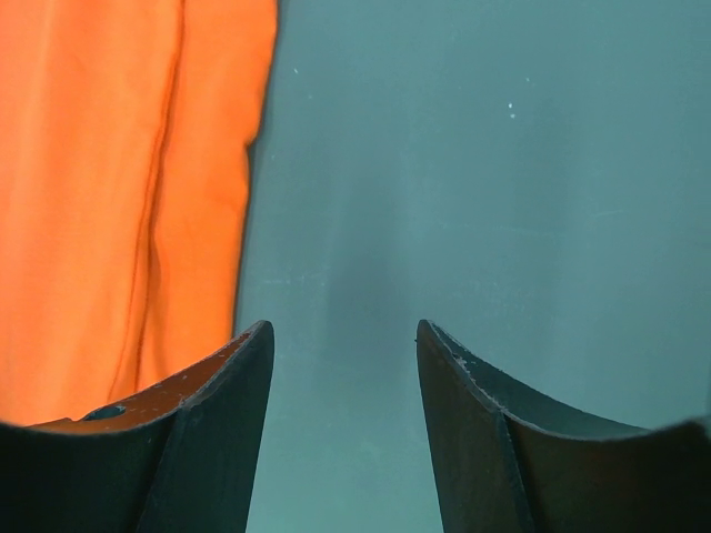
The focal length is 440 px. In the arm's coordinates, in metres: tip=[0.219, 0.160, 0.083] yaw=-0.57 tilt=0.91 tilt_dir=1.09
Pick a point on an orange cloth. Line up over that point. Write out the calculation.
Orange cloth: at (131, 99)
Going straight down, the gripper lands at: (361, 315)
Offset right in the image ~ -0.115 m
Offset up in the image ~ 0.108 m
Image right, in the arm's axes = (cos(yaw), sin(yaw)) = (cos(-0.57), sin(-0.57)) = (0.842, -0.540)
Image up, in the arm's axes = (-sin(yaw), cos(yaw)) = (0.540, 0.842)
Move = offset right * image right + offset up * image up = -0.115 * (0.842, -0.540) + 0.108 * (0.540, 0.842) = (-0.039, 0.153) m
New position = tip + move = (0.219, 0.160) + (-0.039, 0.153) = (0.180, 0.313) m
Distance to move = sqrt((-0.039)**2 + 0.153**2) = 0.158 m
Lined up to begin with (within 0.02 m)? 0.158 >= 0.02, so no
